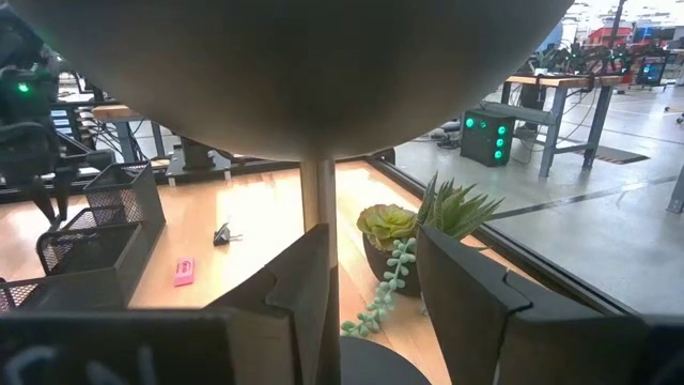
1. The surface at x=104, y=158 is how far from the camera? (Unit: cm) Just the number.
50.9
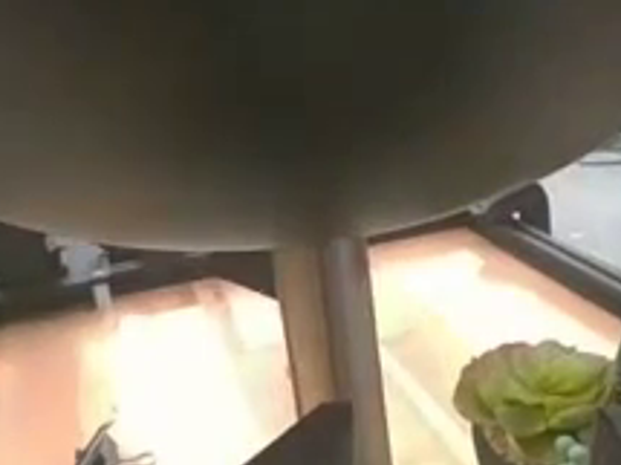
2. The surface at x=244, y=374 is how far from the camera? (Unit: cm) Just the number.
59.6
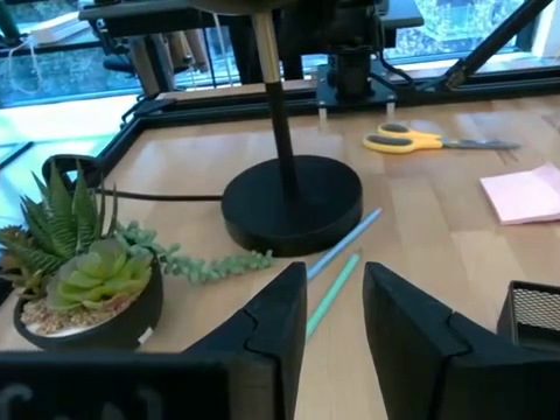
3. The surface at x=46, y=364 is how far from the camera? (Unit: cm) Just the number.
3.5
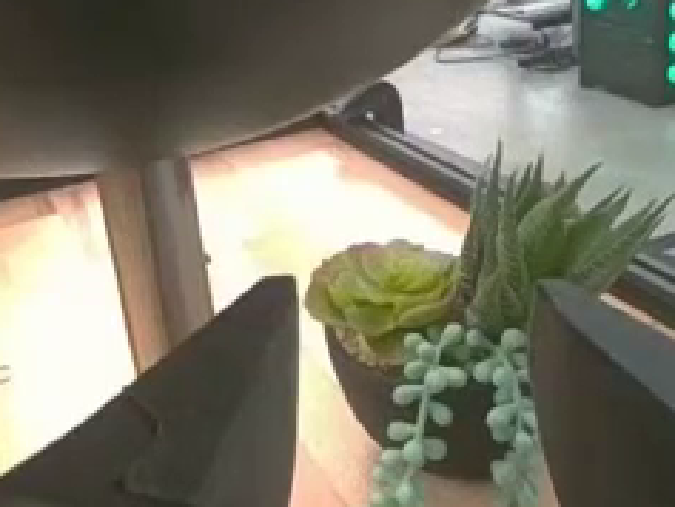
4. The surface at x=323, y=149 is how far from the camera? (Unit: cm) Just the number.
78.6
